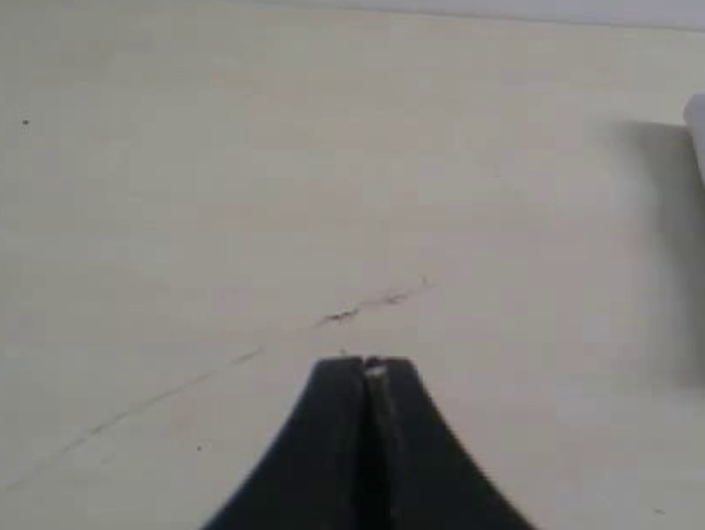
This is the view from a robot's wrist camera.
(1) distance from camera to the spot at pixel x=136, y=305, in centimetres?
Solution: 38.7 centimetres.
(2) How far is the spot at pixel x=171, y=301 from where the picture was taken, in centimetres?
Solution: 38.9 centimetres.
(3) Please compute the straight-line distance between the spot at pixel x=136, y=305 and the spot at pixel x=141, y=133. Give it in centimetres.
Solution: 15.2 centimetres.
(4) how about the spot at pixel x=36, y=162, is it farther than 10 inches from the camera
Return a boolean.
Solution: True
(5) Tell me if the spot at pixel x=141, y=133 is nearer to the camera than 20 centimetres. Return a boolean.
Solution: False
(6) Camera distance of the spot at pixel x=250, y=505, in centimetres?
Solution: 8.1 centimetres.
